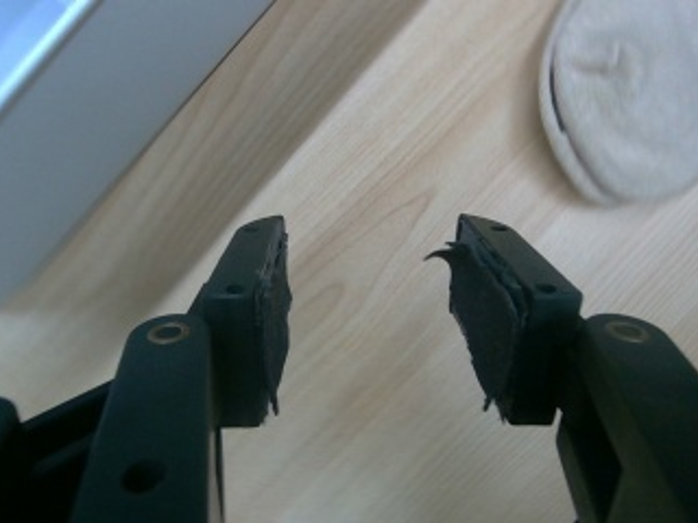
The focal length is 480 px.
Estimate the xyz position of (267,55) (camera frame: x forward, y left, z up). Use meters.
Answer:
(0.180, 0.031, 0.079)

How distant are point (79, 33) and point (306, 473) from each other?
0.528 feet

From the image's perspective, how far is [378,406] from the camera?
182 mm

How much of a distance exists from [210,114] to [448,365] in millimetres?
132

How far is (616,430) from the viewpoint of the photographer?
2.46 inches

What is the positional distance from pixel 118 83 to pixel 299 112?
6.5 cm

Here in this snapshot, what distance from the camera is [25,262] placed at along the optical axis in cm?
17.1

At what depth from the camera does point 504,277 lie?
3.53 inches

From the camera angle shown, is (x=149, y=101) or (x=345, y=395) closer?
(x=149, y=101)

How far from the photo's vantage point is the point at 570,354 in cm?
8.1

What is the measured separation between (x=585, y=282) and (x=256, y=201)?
13.0 cm

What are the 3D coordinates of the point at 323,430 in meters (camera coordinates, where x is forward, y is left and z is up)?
(0.181, 0.010, -0.065)

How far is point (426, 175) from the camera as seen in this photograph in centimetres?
18.2

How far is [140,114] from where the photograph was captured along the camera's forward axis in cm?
16.2

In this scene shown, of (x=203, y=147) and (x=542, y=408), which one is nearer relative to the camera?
(x=542, y=408)

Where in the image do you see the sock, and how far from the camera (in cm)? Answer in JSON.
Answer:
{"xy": [651, 92], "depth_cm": 18.3}

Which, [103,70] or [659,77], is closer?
[103,70]

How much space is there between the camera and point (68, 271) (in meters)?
0.179
